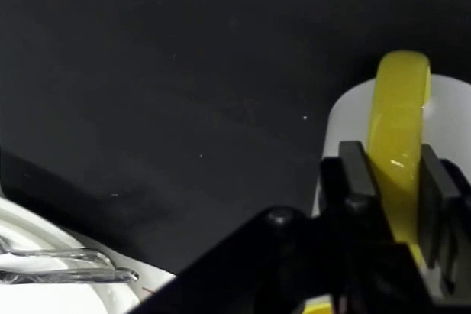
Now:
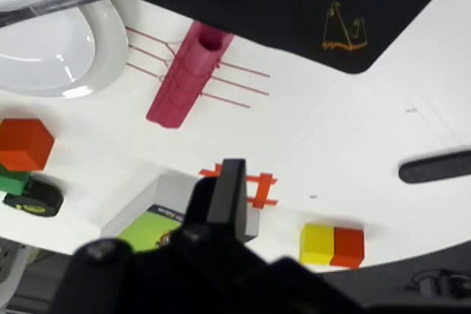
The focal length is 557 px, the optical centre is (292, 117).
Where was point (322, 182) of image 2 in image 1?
out of view
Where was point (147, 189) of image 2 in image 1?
out of view
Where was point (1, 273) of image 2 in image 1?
out of view
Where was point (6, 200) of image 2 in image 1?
out of view
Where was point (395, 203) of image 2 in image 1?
out of view
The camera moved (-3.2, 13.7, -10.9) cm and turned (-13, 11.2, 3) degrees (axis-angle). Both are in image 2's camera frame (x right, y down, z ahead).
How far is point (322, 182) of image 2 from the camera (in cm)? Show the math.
Match in image 1: out of view, so can't triangulate
Depth by eye ≈ 75.9 cm
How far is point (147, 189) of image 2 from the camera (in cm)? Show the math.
Match in image 1: out of view, so can't triangulate
Depth by eye ≈ 79.1 cm
